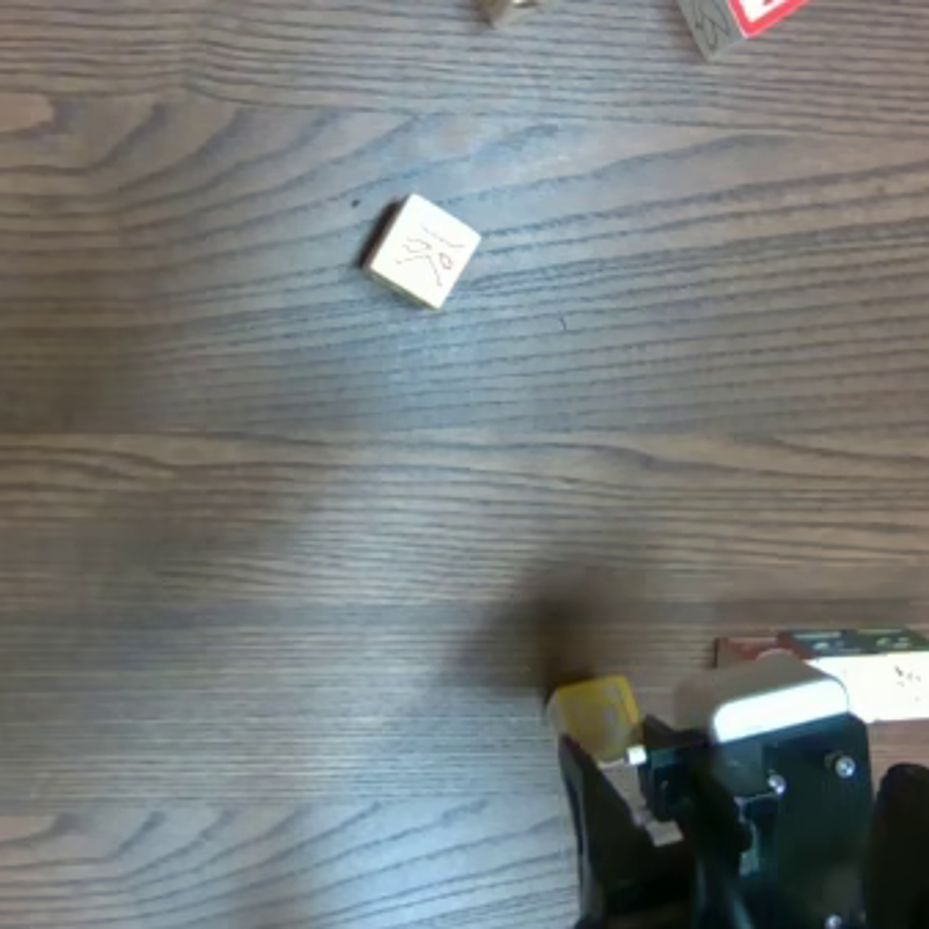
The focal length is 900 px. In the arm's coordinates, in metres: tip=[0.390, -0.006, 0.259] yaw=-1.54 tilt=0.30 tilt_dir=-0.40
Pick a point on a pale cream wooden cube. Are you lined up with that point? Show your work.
Pale cream wooden cube: at (427, 243)
Going straight down, the gripper lands at: (298, 458)
Error right in the picture ≈ 0.045 m
Error up in the picture ≈ 0.082 m
Picture right, in the arm's axes = (cos(yaw), sin(yaw)) = (cos(-1.54), sin(-1.54)) = (0.031, -1.000)
Picture up, in the arm's axes = (-sin(yaw), cos(yaw)) = (1.000, 0.031)
Move = error right × picture right + error up × picture up = 0.045 × (0.031, -1.000) + 0.082 × (1.000, 0.031) = (0.083, -0.042) m
Goal = tip + move = (0.390, -0.006) + (0.083, -0.042) = (0.473, -0.048) m
Length of the move = √(0.083² + (-0.042)²) = 0.093 m
Lined up (within 0.02 m)? 0.093 ≥ 0.02, so no
